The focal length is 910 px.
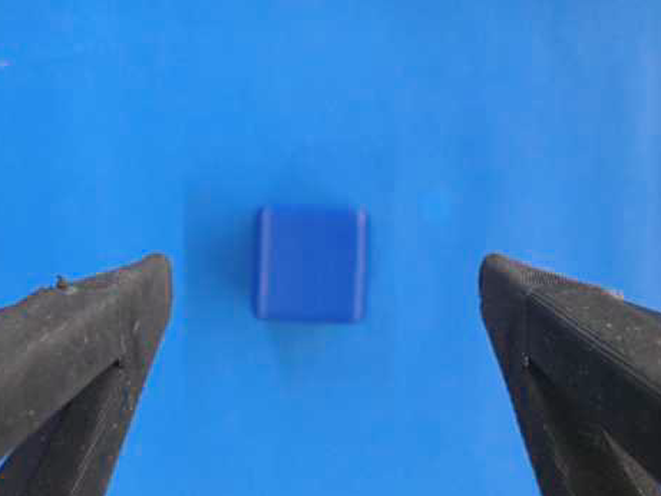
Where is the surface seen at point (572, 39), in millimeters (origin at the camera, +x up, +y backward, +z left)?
(82, -360, -95)

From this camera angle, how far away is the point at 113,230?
1.148 ft

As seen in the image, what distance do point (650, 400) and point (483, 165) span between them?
0.884 feet

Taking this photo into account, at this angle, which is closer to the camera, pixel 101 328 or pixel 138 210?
pixel 101 328

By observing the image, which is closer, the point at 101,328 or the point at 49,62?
the point at 101,328

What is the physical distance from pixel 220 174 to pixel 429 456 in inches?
5.36

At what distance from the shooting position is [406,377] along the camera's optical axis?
355mm

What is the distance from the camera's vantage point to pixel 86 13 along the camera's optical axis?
35.0 centimetres

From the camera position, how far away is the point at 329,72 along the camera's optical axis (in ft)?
1.166

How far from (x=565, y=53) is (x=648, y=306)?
0.342 feet

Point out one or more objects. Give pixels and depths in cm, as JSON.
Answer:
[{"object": "blue block", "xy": [311, 264], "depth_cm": 31.6}]

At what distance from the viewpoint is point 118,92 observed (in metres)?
0.351

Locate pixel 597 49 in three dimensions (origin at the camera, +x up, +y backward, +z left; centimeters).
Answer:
(7.8, -36.0, -10.5)

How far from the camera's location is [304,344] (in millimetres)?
354

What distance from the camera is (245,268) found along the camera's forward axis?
1.157 feet

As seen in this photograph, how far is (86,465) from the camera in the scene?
0.131 metres

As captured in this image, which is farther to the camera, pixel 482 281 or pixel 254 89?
pixel 254 89

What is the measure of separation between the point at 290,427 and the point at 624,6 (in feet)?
0.690
